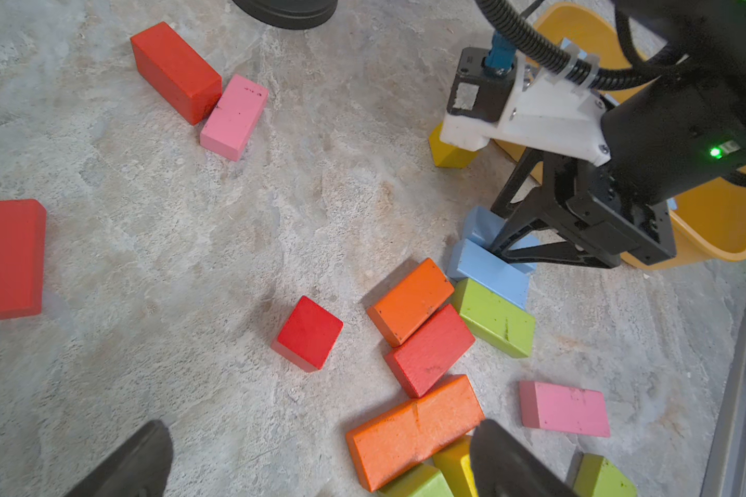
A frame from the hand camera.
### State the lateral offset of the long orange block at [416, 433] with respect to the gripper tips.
0.054m to the right

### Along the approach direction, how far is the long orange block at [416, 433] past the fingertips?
0.070m

